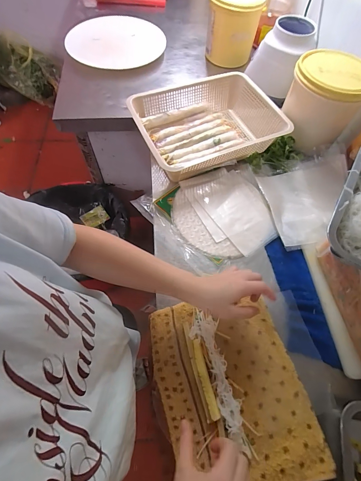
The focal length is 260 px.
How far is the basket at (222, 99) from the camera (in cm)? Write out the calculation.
Edges: (144, 142), (268, 97)
True size: about 33.0 cm
Size in pixels = sqrt((268 - 144)^2 + (142 - 97)^2) = 132 px
Depth = focal length * true size / size in pixels = 260 * 33.0 / 132 = 65.0 cm
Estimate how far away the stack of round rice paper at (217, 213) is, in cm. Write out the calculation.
Edges: (170, 215), (271, 215)
True size: about 22.6 cm
Size in pixels = 271 - 170 = 101 px
Depth = focal length * true size / size in pixels = 260 * 22.6 / 101 = 58.2 cm
